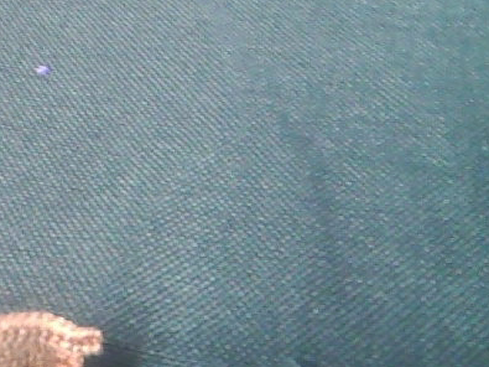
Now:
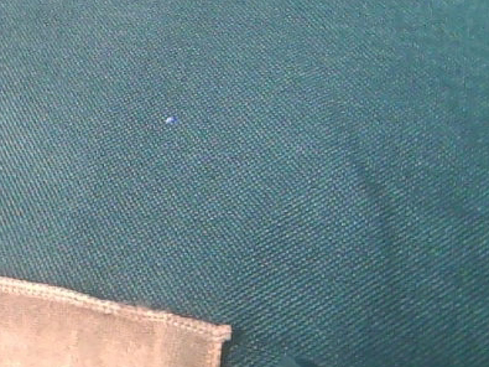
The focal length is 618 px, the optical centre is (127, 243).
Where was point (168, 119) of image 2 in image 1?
[42, 70]
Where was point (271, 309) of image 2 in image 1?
[174, 299]
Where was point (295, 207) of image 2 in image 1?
[203, 169]
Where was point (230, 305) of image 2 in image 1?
[117, 296]
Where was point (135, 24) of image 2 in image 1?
out of view
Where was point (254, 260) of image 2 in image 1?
[150, 236]
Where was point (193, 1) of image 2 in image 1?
out of view
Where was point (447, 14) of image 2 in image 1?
out of view
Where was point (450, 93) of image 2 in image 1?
[386, 34]
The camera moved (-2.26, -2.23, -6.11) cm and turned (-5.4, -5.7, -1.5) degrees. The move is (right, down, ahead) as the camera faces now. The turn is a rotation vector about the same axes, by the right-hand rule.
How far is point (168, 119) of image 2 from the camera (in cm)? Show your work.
Match in image 1: (42, 70)
Lens distortion: small
Corrected for the turn = (42, 70) rotated by (5.4, 5.7, 1.5) degrees = (108, 6)
Parallax in y = 6 - 119 = -113 px
Pixels from centre = 6 - 243 = -237 px
Depth = (focal length × move down - pixels from centre × move ahead) / parallax = (618 × (-2.23) - (-237) × (-6.11)) / (-113) = (-1378.14 - 1448.07) / (-113) = -2826.21 / (-113) = 25.0 cm
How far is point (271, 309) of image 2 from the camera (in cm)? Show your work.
Match in image 1: (174, 299)
Lens distortion: small
Corrected for the turn = (174, 299) rotated by (5.4, 5.7, 1.5) degrees = (235, 243)
Parallax in y = 243 - 309 = -66 px
Pixels from centre = 243 - 243 = 0 px
Depth = (focal length × move down - pixels from centre × move ahead) / parallax = (618 × (-2.23) - 0 × (-6.11)) / (-66) = (-1378.14 - 0) / (-66) = -1378.14 / (-66) = 20.9 cm
